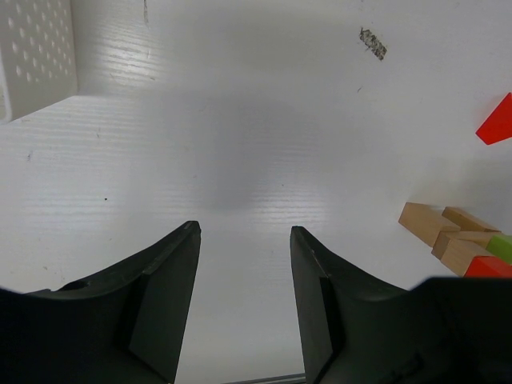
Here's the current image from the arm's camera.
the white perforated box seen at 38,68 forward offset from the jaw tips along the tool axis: 6.1cm
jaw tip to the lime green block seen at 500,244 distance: 26.4cm
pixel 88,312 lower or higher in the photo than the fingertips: lower
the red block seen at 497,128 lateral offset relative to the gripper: 24.0cm right
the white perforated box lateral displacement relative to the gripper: 10.1cm left
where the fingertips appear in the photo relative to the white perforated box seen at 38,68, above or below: below
